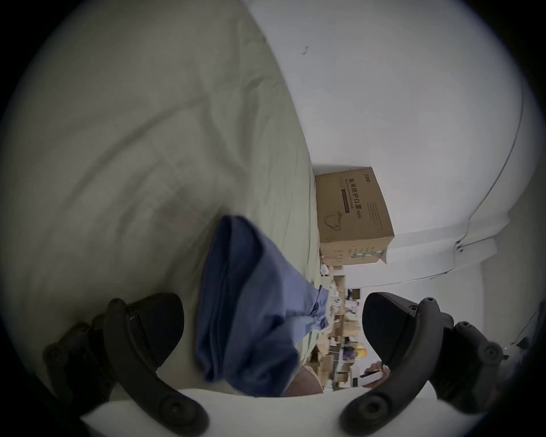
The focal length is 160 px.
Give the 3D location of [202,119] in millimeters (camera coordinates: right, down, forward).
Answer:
(-62, -88, 116)

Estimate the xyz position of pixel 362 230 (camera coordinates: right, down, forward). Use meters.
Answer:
(0.556, 0.067, 0.907)

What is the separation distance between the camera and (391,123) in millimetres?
757

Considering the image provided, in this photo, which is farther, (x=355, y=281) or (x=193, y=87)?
(x=355, y=281)

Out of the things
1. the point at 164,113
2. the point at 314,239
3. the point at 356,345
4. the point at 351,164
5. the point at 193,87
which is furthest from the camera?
the point at 356,345

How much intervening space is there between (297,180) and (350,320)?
120.69 inches

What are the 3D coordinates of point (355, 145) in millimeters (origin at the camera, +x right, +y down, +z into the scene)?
(586, -526, 981)

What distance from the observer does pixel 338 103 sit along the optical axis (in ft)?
2.441

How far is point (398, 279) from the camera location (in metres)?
2.536

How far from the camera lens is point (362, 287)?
2.780 m

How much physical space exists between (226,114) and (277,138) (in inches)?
7.93

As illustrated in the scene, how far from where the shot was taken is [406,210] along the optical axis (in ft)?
4.938

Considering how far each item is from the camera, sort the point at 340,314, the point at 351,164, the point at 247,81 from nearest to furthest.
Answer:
1. the point at 247,81
2. the point at 351,164
3. the point at 340,314

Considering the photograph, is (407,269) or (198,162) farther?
(407,269)

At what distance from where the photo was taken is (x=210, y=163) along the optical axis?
0.420 feet

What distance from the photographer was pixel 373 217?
36.27 inches

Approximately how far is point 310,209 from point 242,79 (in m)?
0.594

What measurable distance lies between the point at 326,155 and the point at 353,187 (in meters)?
0.314

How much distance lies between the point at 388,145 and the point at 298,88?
2.479 ft

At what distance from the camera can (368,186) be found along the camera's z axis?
1051 millimetres

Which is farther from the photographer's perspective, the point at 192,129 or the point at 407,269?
the point at 407,269

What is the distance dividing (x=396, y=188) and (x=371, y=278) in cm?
225.5

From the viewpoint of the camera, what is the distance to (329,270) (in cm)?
136.1
